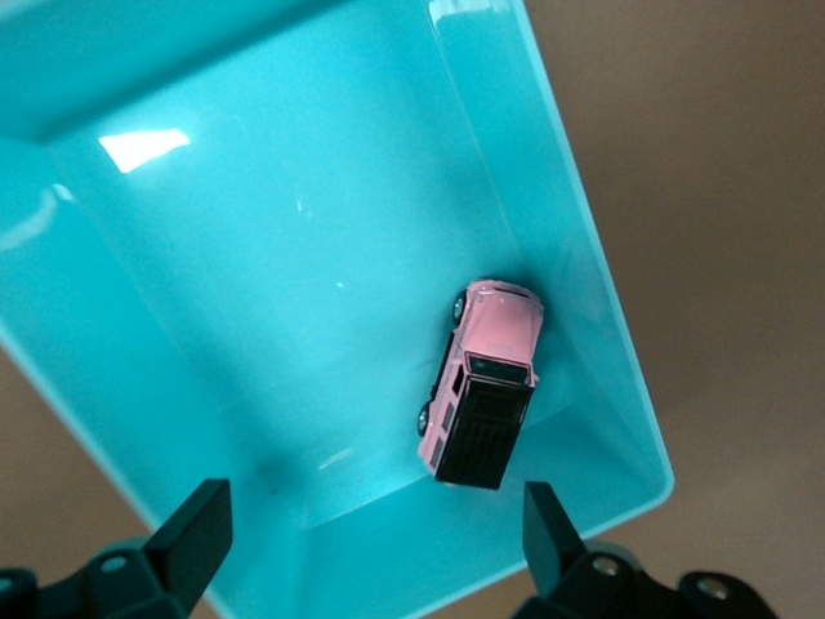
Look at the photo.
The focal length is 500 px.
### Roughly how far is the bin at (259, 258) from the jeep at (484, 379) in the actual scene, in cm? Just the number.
15.4

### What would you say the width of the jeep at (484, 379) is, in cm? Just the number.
5.7

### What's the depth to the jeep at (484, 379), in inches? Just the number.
11.1

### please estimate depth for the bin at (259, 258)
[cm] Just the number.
30.7

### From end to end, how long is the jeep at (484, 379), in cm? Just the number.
12.8

